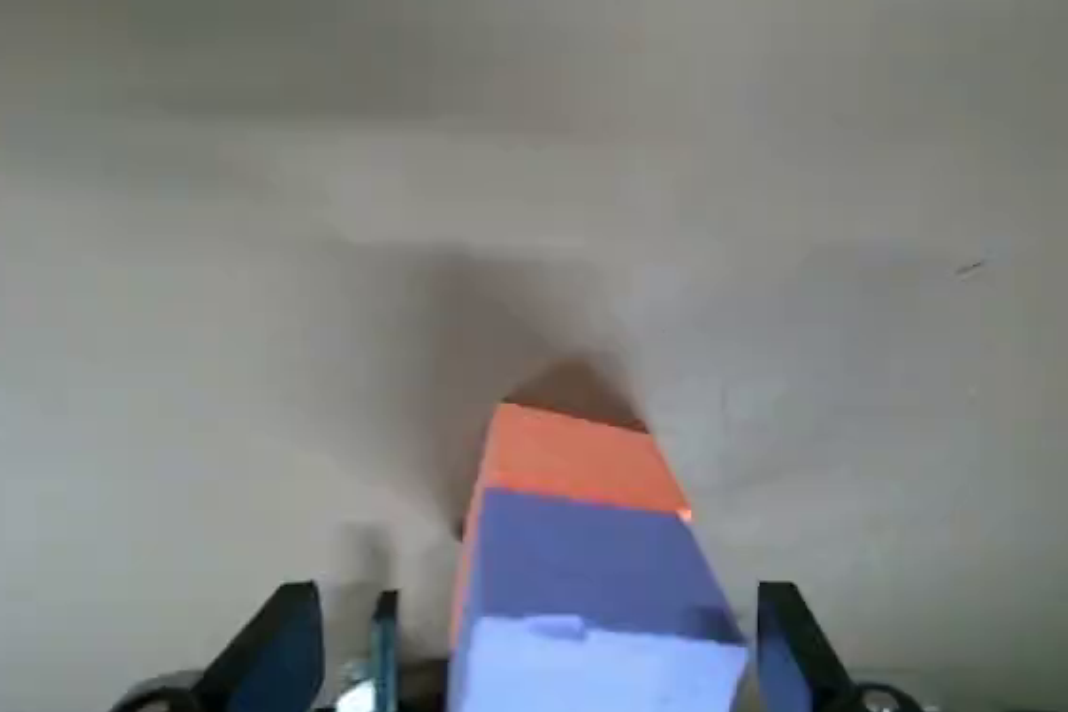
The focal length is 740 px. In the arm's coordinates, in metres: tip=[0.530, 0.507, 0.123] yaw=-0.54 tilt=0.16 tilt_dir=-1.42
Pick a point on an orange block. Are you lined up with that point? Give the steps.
Orange block: pixel (539, 452)
Going straight down, the gripper lands at: (546, 582)
Gap right in the image ≈ 0.002 m
Gap up in the image ≈ -0.002 m
Image right, in the arm's axes = (cos(yaw), sin(yaw)) = (cos(-0.54), sin(-0.54)) = (0.858, -0.514)
Image up, in the arm's axes = (-sin(yaw), cos(yaw)) = (0.514, 0.858)
Move = gap right × image right + gap up × image up = 0.002 × (0.858, -0.514) + (-0.002) × (0.514, 0.858) = (0.001, -0.003) m
Target = tip + move = (0.530, 0.507) + (0.001, -0.003) = (0.531, 0.504) m
Length of the move = √(0.001² + (-0.003)²) = 0.003 m
Lined up (within 0.02 m)? 0.003 < 0.02, so yes
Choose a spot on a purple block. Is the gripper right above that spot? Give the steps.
Purple block: pixel (598, 659)
Going straight down, the gripper lands at: (546, 582)
Gap right in the image ≈ 0.010 m
Gap up in the image ≈ -0.010 m
Image right, in the arm's axes = (cos(yaw), sin(yaw)) = (cos(-0.54), sin(-0.54)) = (0.858, -0.514)
Image up, in the arm's axes = (-sin(yaw), cos(yaw)) = (0.514, 0.858)
Move = gap right × image right + gap up × image up = 0.010 × (0.858, -0.514) + (-0.010) × (0.514, 0.858) = (0.003, -0.014) m
Target = tip + move = (0.530, 0.507) + (0.003, -0.014) = (0.533, 0.493) m
Length of the move = √(0.003² + (-0.014)²) = 0.014 m
Lined up (within 0.02 m)? 0.014 < 0.02, so yes
